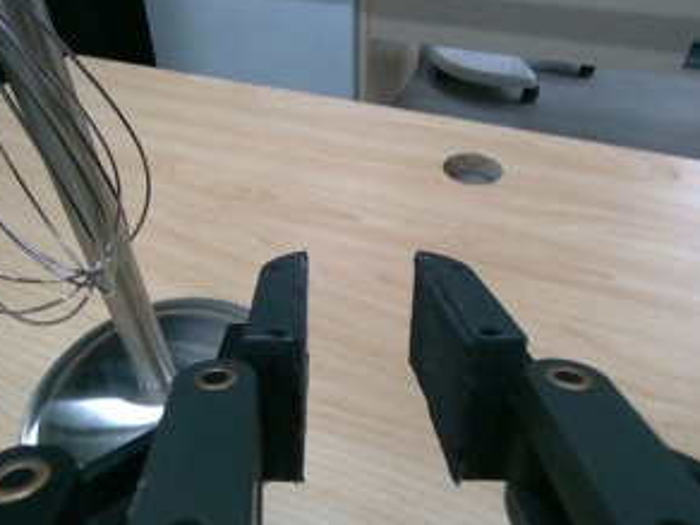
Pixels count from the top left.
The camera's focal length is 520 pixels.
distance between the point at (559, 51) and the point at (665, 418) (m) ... 1.245
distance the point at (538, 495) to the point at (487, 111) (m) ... 1.853
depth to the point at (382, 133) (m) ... 0.493
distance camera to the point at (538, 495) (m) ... 0.067
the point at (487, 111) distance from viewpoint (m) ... 1.785
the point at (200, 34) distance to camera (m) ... 1.628
